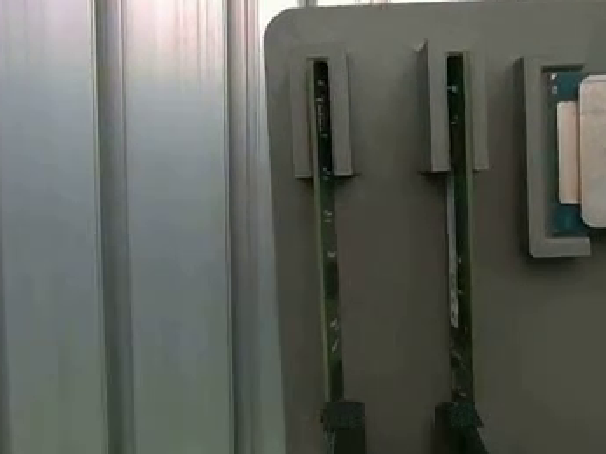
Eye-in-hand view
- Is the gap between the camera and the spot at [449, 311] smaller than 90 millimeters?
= no
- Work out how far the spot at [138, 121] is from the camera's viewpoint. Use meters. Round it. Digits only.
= 0.21
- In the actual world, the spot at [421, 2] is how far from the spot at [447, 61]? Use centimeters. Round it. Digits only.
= 3
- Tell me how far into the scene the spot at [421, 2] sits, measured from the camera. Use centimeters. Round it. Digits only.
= 20
